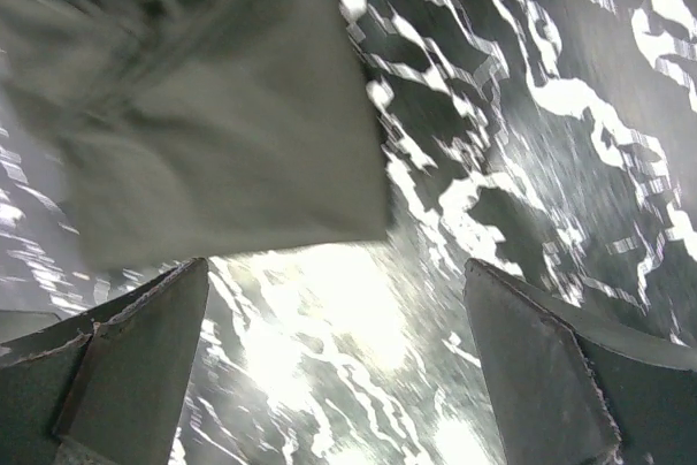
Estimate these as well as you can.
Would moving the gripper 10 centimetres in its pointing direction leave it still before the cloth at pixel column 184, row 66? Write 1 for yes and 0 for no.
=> 1
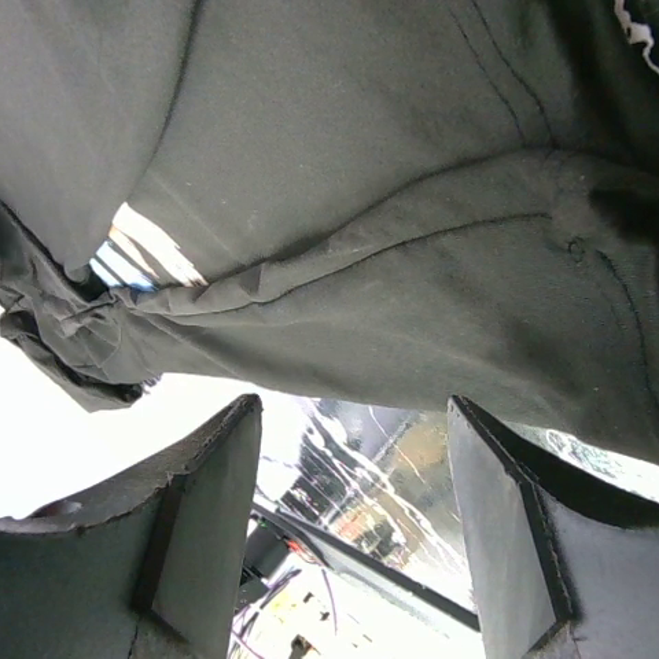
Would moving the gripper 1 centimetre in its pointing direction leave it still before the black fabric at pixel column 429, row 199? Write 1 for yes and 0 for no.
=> 1
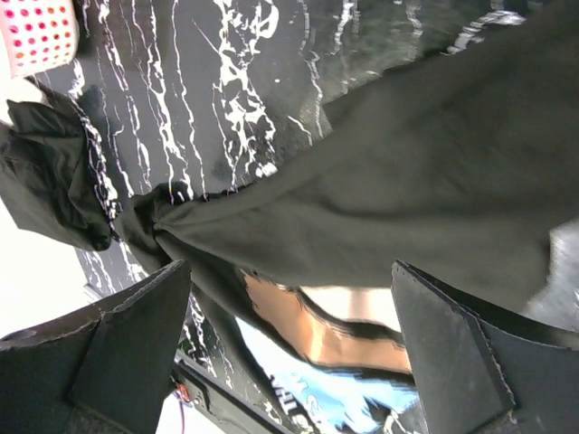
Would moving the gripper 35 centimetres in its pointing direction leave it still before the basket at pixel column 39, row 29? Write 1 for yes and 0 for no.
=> 0
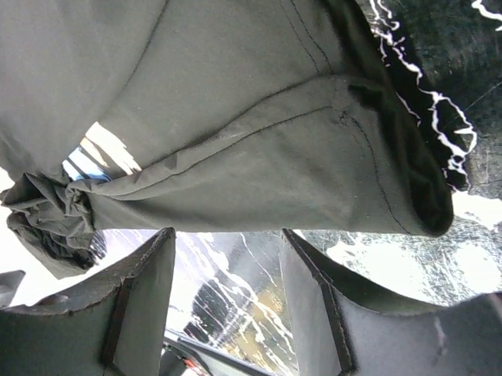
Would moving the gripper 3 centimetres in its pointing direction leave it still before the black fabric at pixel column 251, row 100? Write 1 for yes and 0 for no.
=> 1
